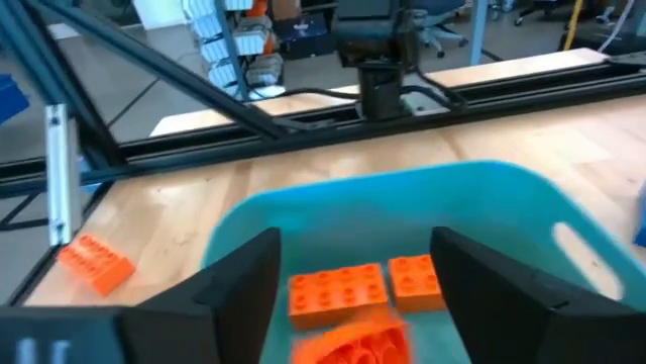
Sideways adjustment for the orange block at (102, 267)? 19.5 cm left
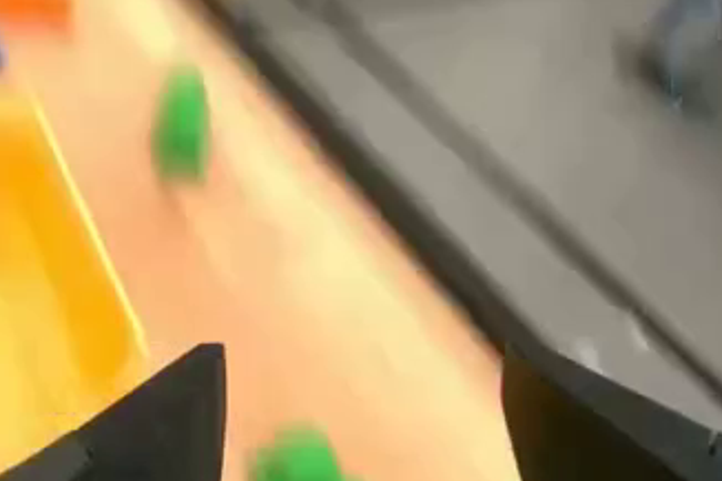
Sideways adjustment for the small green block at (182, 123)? 7.7 cm left
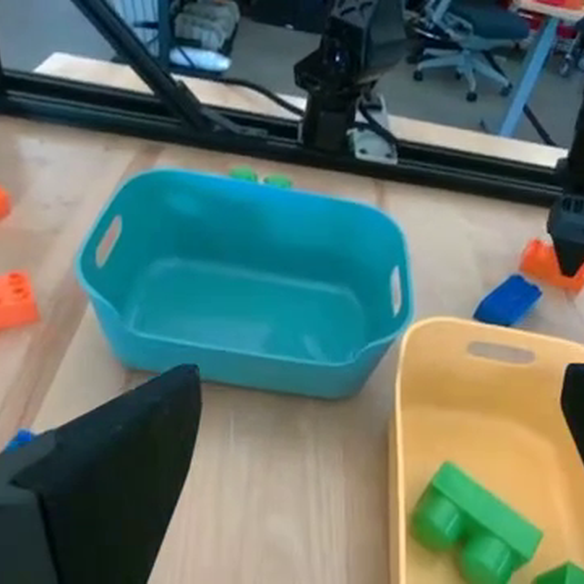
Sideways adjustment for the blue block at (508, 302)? 13.7 cm right
